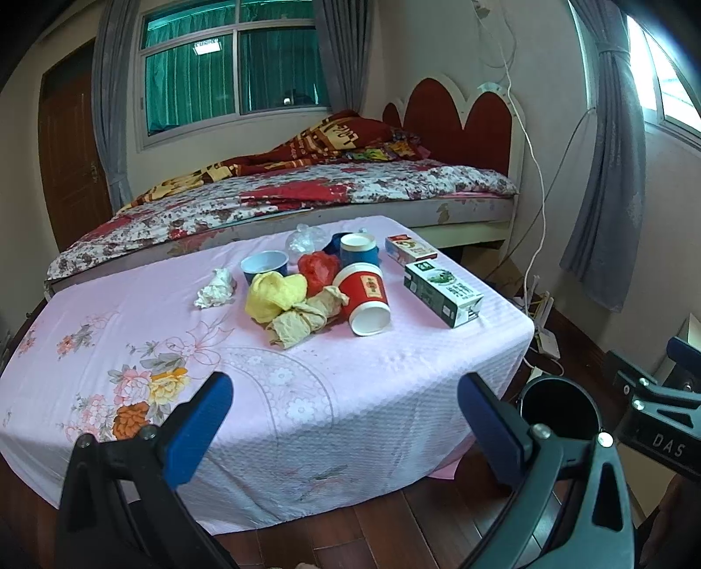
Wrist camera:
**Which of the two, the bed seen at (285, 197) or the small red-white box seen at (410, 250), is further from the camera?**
the bed

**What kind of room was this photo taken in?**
It was taken in a bedroom.

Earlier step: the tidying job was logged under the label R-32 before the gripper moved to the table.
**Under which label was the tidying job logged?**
The tidying job was logged under the label R-32.

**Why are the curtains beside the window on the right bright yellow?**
They aren't yellow; the curtains beside that window are grey.

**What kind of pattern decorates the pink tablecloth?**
A floral pattern

